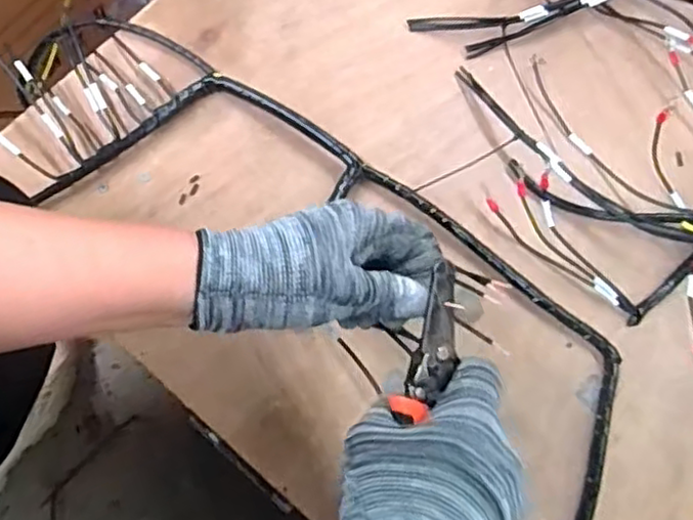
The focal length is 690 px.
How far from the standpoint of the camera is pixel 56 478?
2.400ft

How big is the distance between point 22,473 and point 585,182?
62.2cm

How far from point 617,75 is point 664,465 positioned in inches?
12.26

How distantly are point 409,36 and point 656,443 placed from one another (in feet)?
1.189

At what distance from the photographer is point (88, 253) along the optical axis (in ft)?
1.030

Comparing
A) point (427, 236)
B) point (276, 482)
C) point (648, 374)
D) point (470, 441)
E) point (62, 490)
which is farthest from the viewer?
point (62, 490)

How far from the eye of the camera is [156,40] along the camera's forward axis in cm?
55.2

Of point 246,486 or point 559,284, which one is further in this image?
point 246,486

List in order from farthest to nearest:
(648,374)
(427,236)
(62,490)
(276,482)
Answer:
(62,490) → (648,374) → (276,482) → (427,236)

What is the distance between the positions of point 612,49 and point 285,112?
0.971ft

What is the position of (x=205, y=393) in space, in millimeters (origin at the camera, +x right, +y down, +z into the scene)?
(-100, 91, 488)

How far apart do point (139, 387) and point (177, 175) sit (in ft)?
1.093

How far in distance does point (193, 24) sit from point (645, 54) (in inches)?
15.39

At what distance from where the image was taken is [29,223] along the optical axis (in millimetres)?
310

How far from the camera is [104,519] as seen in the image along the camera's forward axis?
0.724 metres

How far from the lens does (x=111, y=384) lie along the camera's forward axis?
764 mm

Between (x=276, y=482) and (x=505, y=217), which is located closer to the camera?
(x=276, y=482)

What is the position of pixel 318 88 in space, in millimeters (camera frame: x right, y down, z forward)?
(-24, -143, 561)

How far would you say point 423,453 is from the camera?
0.332 metres

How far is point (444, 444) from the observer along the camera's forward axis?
0.335m

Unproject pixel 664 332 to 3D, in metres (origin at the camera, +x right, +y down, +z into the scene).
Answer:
(0.236, 0.051, 0.546)

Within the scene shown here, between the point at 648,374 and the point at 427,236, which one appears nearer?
the point at 427,236

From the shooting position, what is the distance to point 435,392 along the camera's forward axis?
0.371 meters
